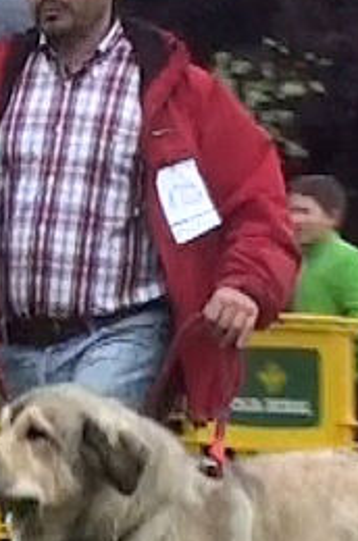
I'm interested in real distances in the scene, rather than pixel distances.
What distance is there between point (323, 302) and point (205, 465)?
18.7 ft

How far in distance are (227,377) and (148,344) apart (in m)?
0.20

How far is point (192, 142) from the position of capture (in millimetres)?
6341

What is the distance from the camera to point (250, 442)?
1145cm

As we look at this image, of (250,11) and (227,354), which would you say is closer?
(227,354)

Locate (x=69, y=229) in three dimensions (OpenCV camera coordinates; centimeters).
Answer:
(-25, -9, 634)

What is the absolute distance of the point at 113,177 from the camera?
633cm

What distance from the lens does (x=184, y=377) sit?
641cm

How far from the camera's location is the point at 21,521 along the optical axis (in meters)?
5.87

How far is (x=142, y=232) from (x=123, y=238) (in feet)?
0.16

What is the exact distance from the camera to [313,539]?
6341mm

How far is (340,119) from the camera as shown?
104 ft

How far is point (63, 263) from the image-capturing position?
635 centimetres

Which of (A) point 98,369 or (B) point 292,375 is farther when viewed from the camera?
(B) point 292,375

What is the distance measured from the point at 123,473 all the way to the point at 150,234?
2.32 ft

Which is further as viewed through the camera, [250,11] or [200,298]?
[250,11]

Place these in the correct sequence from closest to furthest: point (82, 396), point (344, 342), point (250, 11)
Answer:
point (82, 396)
point (344, 342)
point (250, 11)

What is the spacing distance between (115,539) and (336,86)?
25864mm

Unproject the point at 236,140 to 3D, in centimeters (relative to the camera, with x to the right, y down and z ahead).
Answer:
(13, -30, 640)

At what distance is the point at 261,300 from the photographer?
625 cm

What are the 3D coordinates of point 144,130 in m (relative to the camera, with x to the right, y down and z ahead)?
(-0.08, -0.32, 6.32)

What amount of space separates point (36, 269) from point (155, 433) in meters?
0.57

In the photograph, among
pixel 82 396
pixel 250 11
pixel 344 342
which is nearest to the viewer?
pixel 82 396
